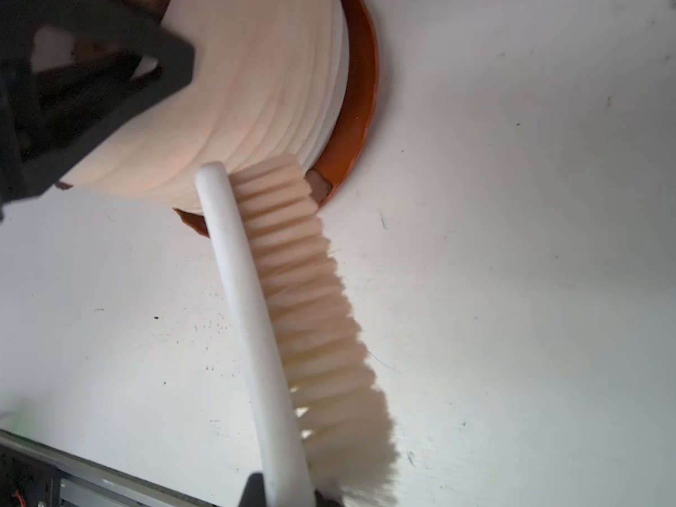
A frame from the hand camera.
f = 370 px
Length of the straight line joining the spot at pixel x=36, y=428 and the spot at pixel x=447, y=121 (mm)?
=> It comes to 554 millimetres.
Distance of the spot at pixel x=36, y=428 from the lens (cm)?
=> Roughly 41.4 centimetres.
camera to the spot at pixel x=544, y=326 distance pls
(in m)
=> Roughly 0.243 metres from the viewpoint.
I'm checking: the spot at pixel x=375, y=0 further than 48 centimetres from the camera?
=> no
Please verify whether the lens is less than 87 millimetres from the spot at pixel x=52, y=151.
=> no
